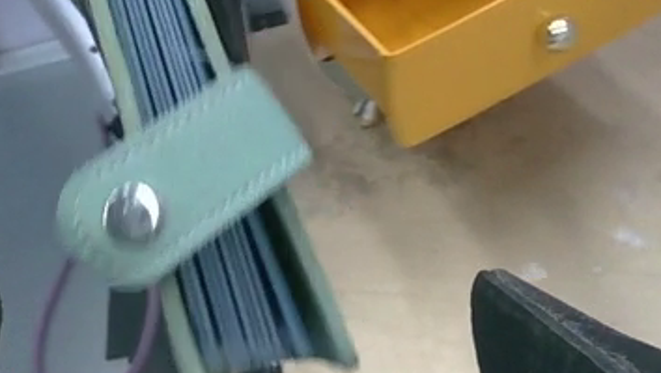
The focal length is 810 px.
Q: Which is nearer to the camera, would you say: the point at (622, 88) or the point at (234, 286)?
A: the point at (234, 286)
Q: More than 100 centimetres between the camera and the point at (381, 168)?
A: nope
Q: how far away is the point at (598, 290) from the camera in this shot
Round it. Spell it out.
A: fifty-five centimetres
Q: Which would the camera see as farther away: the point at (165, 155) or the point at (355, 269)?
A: the point at (355, 269)
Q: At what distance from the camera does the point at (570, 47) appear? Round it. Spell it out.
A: fifty-two centimetres
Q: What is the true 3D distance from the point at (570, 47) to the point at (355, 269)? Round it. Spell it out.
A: twenty-one centimetres
